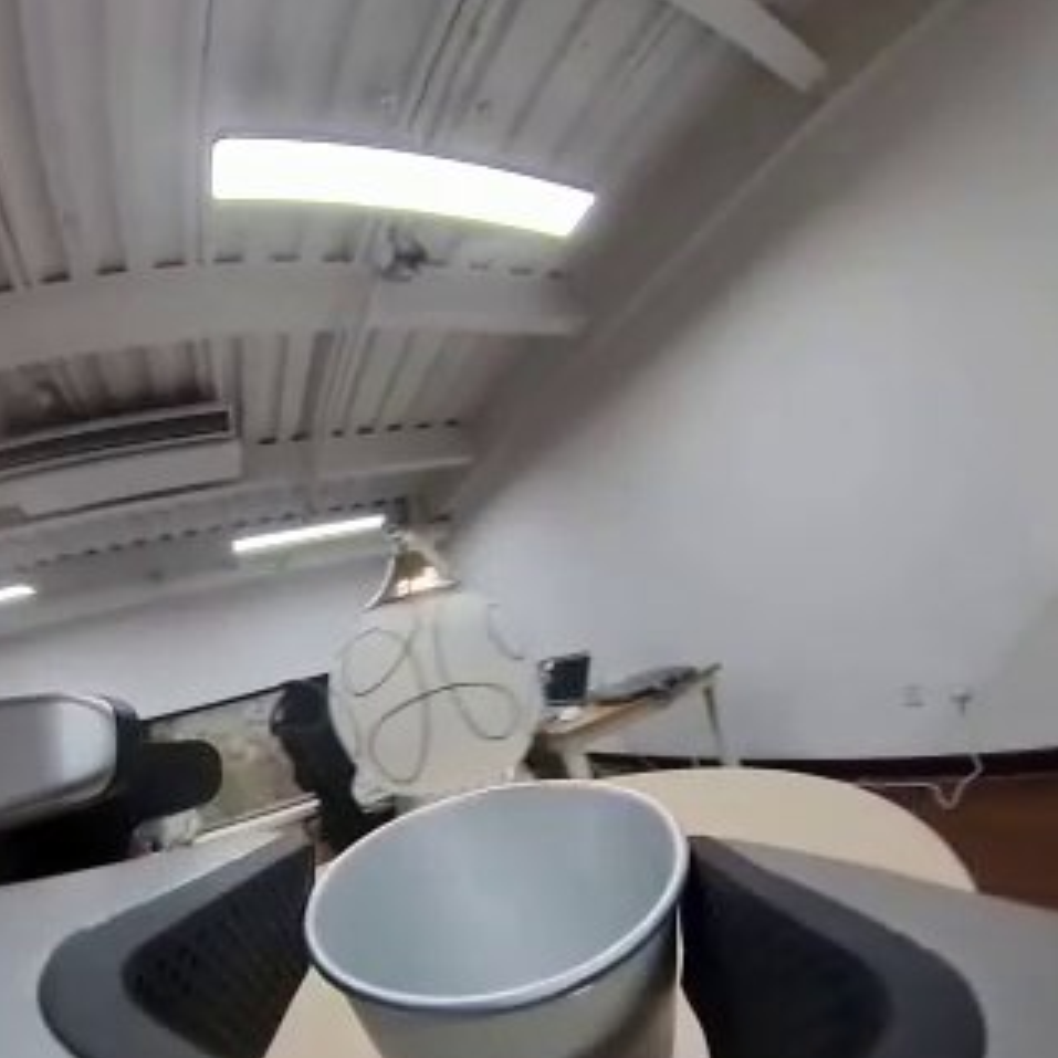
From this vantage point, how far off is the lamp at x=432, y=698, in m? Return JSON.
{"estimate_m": 0.255}

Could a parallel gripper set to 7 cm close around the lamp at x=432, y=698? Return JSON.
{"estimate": false}

